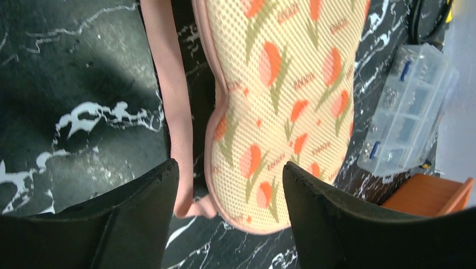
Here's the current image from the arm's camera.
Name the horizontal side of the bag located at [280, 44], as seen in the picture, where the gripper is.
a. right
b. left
b.
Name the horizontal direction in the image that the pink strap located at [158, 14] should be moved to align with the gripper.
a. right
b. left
a.
